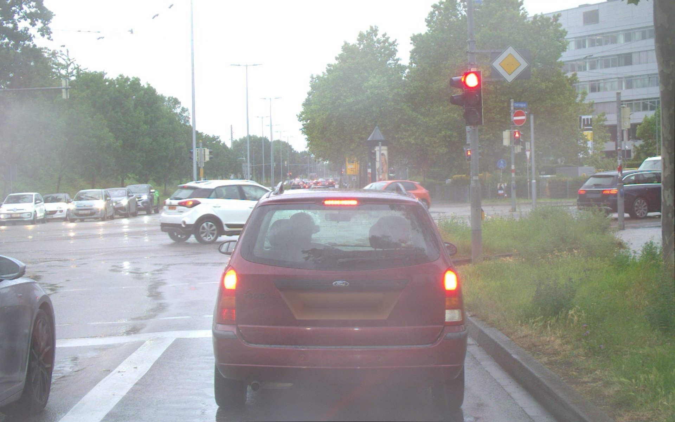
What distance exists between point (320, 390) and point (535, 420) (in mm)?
1471

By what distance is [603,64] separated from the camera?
8216 millimetres

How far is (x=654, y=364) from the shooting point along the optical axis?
8.44 meters

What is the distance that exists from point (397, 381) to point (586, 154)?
223 cm

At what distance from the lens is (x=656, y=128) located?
822 centimetres

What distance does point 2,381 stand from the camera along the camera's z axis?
6762mm

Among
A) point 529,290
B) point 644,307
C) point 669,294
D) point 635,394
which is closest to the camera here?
point 635,394

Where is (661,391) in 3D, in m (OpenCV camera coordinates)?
(2.04, 1.15, 7.54)

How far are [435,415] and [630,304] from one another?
4.27 meters

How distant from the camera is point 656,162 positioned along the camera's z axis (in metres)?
8.22

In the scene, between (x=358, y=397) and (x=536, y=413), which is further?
(x=536, y=413)

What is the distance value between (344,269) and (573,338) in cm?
355

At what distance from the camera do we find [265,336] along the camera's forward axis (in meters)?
7.30

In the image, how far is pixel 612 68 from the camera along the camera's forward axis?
26.9ft

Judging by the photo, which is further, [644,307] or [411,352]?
[644,307]

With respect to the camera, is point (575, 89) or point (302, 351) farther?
point (575, 89)

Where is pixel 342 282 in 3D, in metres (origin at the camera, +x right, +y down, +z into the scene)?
(0.04, 0.45, 7.29)

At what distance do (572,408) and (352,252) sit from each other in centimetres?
187

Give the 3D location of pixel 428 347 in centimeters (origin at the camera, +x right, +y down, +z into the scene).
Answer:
(56, 85, 730)

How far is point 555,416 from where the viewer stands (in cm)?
811

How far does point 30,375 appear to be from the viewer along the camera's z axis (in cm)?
720

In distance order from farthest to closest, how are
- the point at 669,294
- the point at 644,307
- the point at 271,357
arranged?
the point at 644,307, the point at 669,294, the point at 271,357

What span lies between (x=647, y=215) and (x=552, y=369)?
1532 mm
